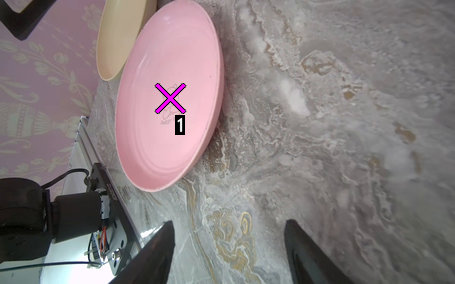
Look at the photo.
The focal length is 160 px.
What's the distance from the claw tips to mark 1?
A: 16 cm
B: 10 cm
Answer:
A: 16 cm
